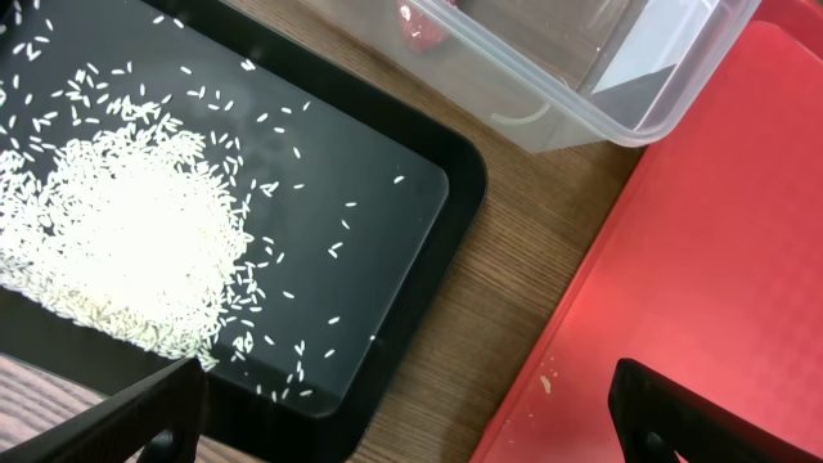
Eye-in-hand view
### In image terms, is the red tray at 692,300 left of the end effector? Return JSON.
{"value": false}

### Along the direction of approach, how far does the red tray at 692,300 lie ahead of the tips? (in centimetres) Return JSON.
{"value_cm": 15.8}

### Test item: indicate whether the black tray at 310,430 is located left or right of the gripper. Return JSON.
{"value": "left"}

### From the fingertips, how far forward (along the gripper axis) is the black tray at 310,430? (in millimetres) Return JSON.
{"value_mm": 90}

